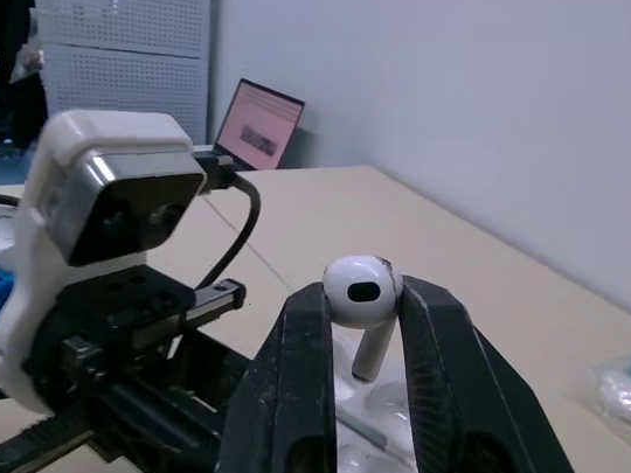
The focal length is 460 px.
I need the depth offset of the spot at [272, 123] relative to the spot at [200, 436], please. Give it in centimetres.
102.6
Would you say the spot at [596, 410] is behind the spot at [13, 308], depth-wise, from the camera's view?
yes
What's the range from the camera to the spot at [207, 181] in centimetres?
18.0
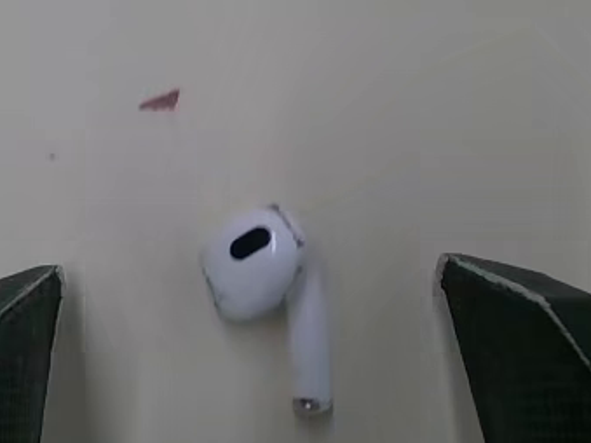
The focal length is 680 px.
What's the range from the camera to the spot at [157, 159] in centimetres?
10.7
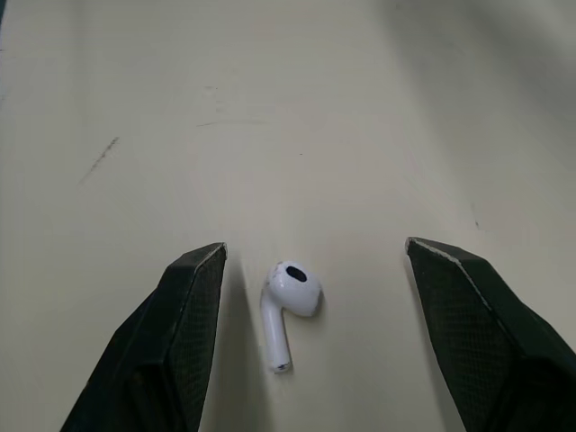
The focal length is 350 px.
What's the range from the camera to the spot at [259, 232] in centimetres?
11.3
